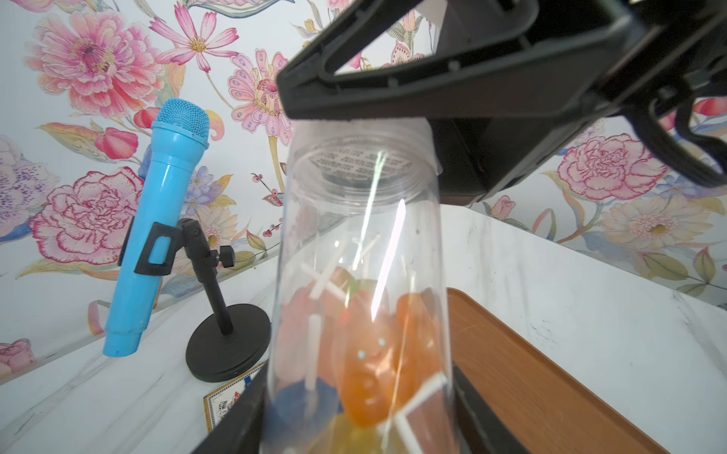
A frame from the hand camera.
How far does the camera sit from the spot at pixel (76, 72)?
306 millimeters
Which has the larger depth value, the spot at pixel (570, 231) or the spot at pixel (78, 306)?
the spot at pixel (570, 231)
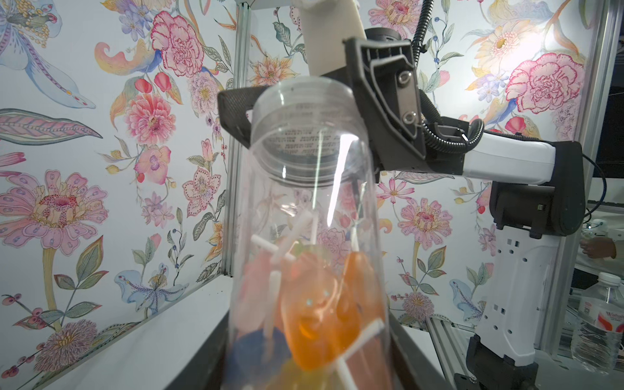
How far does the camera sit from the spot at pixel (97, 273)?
470 millimeters
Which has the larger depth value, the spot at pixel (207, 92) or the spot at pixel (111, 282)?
the spot at pixel (207, 92)
